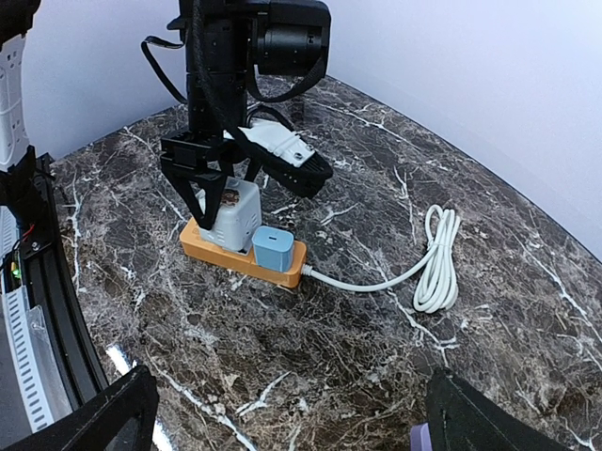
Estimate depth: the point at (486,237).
0.438 meters

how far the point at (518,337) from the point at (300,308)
0.291 meters

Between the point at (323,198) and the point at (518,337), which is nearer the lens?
the point at (518,337)

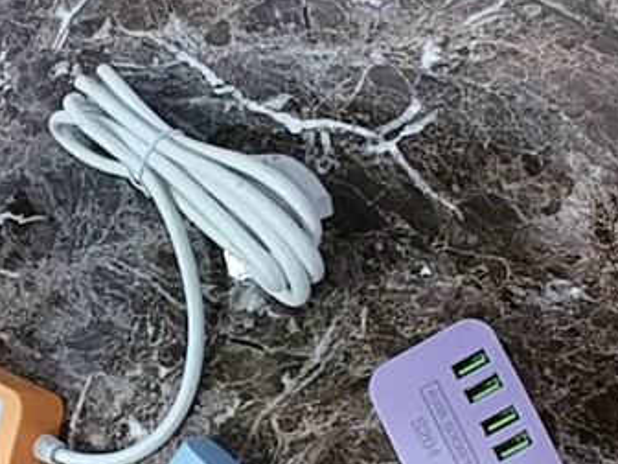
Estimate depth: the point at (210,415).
0.262 meters

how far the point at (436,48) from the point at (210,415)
0.192 meters

